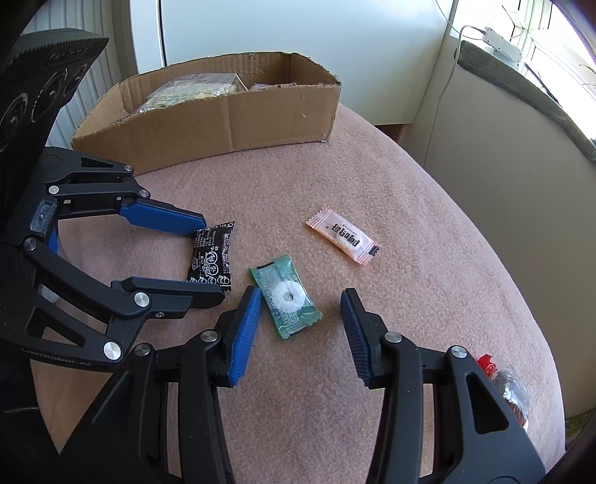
The depth of the spot at column 148, row 280 is 8.6 centimetres.
The camera depth at the cardboard box @ column 230, row 115 is 15.8 centimetres.
From the viewpoint of this photo, the green mint @ column 284, row 296 is 12.2 centimetres away.
The camera sees the spot at column 276, row 405 at a depth of 9.1 centimetres.
Of the spot at column 346, row 149 and the spot at column 158, row 248, the more remote from the camera is the spot at column 346, row 149.
